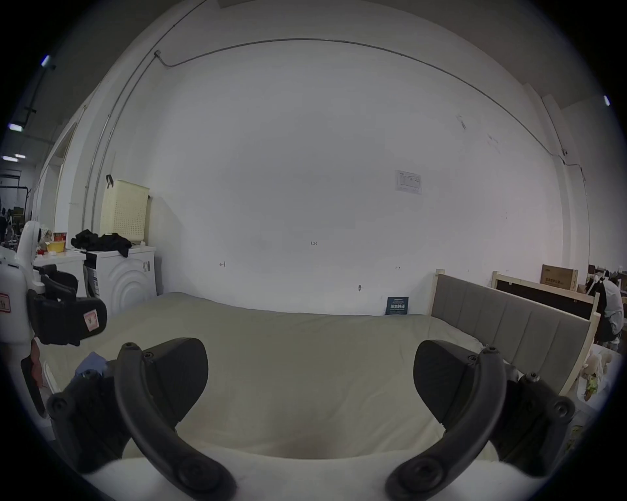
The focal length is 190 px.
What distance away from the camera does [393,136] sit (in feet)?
3.855

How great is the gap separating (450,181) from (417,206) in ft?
1.439

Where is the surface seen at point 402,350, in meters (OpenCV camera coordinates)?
(0.406, 0.458, 0.712)

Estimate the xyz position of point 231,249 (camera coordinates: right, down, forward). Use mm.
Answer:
(-577, -13, 1215)

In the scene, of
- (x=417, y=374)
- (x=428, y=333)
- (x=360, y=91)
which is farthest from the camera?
(x=360, y=91)

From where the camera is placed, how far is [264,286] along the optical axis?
122.3cm

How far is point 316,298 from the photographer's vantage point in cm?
122.7

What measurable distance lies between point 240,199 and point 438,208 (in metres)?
1.471

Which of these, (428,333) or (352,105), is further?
(352,105)

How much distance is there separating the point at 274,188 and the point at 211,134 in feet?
2.528

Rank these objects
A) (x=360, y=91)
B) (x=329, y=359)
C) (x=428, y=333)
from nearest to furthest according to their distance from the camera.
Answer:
(x=329, y=359)
(x=428, y=333)
(x=360, y=91)

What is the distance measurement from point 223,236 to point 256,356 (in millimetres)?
877

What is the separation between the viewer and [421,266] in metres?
1.223

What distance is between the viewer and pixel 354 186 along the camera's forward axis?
3.933ft

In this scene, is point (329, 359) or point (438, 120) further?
point (438, 120)

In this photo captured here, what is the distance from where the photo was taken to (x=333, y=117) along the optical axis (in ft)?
3.827

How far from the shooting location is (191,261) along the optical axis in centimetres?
121.8

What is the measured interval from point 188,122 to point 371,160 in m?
1.624

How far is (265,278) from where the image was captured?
1221mm

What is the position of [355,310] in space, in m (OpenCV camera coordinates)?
(0.289, 0.417, 1.231)

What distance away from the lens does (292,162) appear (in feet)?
3.900

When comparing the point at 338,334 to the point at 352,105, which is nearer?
the point at 338,334

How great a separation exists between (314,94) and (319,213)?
1016 millimetres
